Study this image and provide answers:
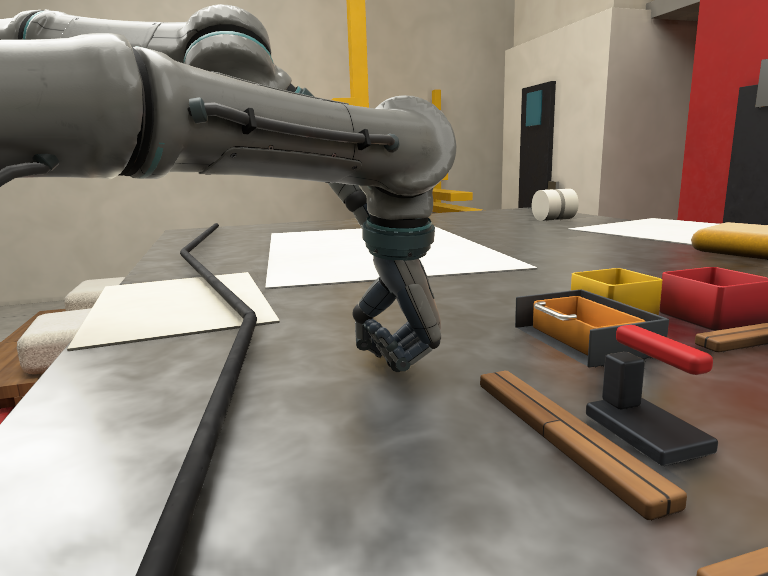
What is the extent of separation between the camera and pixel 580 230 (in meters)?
1.442

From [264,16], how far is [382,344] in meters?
4.638

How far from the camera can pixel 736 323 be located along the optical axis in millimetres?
613

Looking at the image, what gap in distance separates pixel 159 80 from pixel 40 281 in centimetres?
489.3

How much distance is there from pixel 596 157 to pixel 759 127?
1186mm

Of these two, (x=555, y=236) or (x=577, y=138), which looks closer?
(x=555, y=236)

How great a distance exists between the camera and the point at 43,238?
425.2 centimetres

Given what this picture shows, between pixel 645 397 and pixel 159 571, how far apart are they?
0.395 metres

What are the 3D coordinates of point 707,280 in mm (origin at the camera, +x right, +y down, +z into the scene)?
(437, -10, 701)

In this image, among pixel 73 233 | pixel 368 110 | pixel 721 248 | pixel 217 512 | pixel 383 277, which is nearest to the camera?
pixel 217 512

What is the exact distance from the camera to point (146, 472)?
363 millimetres

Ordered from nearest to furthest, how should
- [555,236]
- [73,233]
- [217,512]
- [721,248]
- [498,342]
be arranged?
[217,512]
[498,342]
[721,248]
[555,236]
[73,233]

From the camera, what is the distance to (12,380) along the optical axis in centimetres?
238.1

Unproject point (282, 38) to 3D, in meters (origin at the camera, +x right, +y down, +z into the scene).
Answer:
(-0.870, -2.139, 4.450)

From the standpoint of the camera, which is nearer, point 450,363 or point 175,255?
point 450,363

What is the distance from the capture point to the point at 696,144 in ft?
8.827

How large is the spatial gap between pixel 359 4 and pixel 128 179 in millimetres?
2349

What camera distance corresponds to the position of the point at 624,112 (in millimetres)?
3412

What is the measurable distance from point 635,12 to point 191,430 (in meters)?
3.826

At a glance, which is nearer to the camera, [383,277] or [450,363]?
[383,277]

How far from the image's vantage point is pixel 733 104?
8.129 ft

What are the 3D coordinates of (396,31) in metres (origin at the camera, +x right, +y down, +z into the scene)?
(0.114, -2.330, 4.715)

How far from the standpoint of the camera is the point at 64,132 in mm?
243
